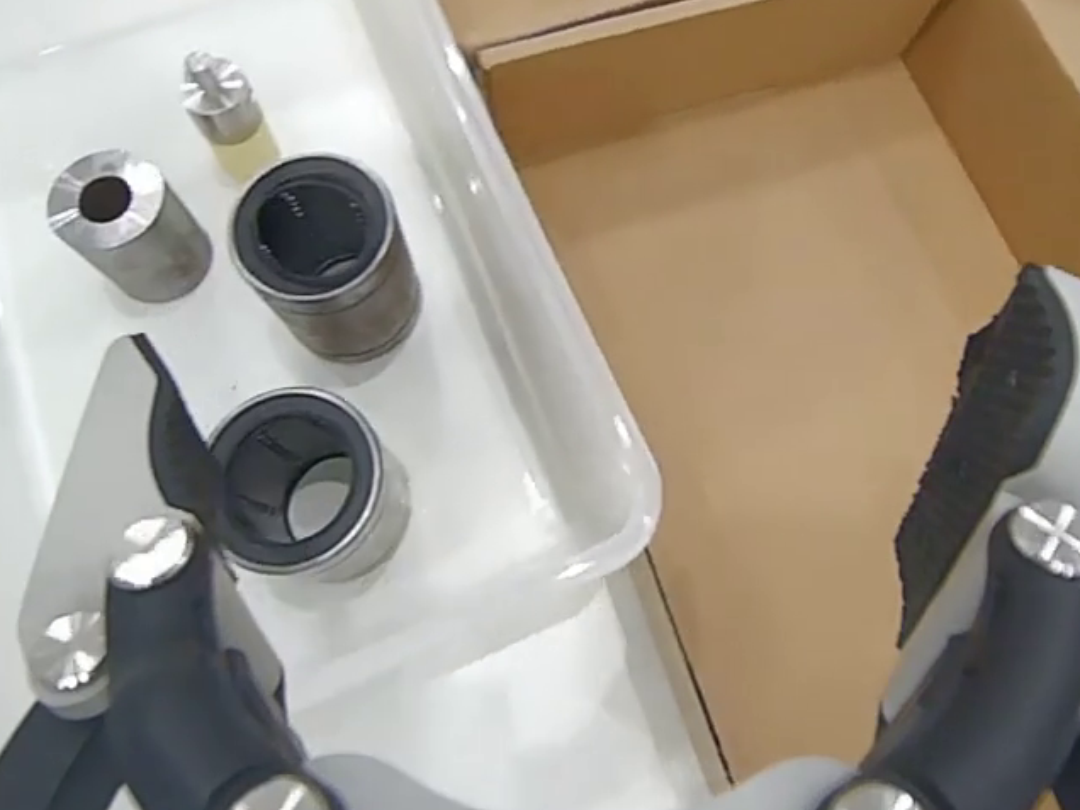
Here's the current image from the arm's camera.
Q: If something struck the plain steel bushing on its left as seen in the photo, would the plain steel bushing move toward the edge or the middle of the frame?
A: The middle
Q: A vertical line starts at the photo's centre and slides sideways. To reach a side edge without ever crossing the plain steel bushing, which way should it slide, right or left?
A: Right
